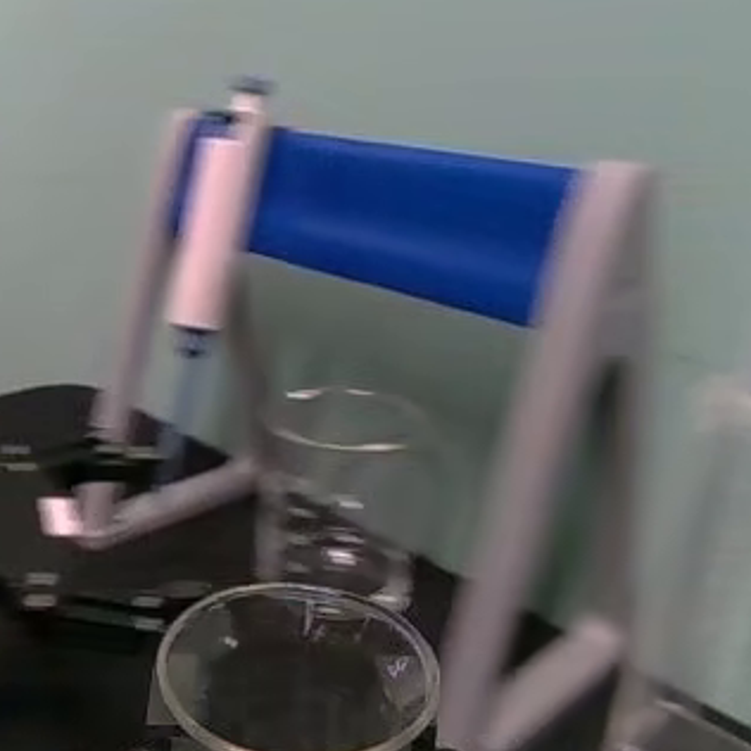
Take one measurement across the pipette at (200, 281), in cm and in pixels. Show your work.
True size ≈ 3.4 cm
Edge pixels: (171, 276), (229, 287)
Apparent size = sqrt((229 - 171)^2 + (287 - 276)^2) = 59 px
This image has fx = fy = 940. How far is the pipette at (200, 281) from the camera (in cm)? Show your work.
Depth = focal length * true size / apparent size = 940 * 3.4 / 59 = 54.2 cm
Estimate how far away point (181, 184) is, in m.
0.533
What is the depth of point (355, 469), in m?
0.487
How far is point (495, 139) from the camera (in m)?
0.505
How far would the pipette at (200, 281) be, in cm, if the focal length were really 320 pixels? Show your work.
Depth = focal length * true size / apparent size = 320 * 3.4 / 59 = 18.4 cm
